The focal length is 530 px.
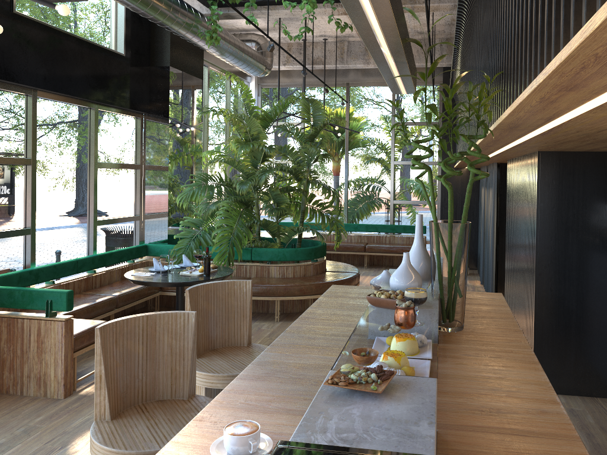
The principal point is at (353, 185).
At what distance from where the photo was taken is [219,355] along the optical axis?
311 centimetres

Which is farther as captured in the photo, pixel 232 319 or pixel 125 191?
pixel 125 191

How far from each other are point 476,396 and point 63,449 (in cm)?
297

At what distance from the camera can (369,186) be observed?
11.0m

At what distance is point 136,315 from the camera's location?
2453 millimetres

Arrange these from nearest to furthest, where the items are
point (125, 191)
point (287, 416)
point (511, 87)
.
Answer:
1. point (287, 416)
2. point (511, 87)
3. point (125, 191)

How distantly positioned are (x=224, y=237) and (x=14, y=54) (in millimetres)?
2988

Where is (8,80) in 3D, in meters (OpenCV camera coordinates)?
(-3.20, -0.97, 4.88)

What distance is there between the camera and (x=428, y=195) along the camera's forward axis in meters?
10.8

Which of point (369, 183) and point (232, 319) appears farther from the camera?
point (369, 183)

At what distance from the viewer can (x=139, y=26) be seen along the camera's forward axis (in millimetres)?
6951

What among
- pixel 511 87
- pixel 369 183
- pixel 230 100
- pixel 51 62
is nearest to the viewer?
pixel 511 87

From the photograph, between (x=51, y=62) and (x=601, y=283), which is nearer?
(x=601, y=283)

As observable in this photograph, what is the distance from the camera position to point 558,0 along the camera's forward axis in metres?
1.35

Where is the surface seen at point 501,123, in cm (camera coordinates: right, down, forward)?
(66, -28, 235)

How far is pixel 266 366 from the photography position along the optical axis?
2.00 meters

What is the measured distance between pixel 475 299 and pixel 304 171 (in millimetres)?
4537

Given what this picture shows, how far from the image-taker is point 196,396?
2.53 meters

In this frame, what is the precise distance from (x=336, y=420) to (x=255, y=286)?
210 inches

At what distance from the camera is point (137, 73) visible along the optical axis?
6945 millimetres

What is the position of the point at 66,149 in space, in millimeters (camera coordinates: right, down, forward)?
(-3198, -399, 5851)

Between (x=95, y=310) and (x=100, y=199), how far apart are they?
1646mm

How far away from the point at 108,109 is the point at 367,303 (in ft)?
16.1
